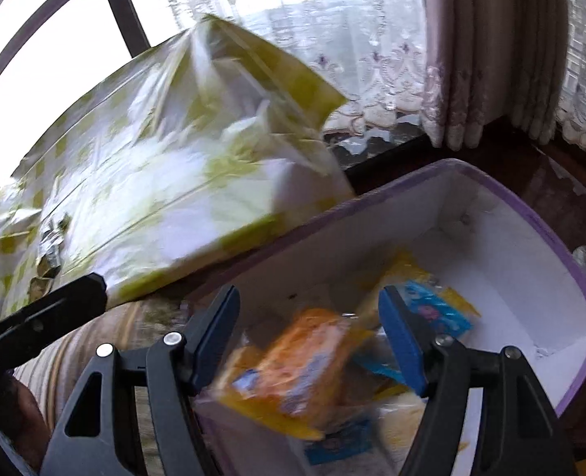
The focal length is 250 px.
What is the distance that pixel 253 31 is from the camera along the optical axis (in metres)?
0.57

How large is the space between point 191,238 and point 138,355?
0.14 m

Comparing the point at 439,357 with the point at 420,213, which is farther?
the point at 420,213

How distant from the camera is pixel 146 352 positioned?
0.07m

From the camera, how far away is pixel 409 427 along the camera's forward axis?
0.16 metres

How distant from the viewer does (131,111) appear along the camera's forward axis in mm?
417

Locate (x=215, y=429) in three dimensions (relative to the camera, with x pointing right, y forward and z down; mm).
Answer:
(-60, 143, 143)

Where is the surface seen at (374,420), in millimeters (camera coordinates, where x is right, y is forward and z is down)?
(70, 176, 166)

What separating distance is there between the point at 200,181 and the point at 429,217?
0.26 metres

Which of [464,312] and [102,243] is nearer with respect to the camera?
[464,312]

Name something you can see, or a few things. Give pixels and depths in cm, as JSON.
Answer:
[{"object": "box", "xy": [524, 214], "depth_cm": 16.2}]

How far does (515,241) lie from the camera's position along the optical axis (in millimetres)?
182

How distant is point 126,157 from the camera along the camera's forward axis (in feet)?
1.17

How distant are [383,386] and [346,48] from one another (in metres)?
0.94

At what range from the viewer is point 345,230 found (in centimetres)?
22.6

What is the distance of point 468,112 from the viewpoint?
719mm

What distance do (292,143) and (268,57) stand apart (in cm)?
24.2

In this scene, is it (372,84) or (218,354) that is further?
(372,84)
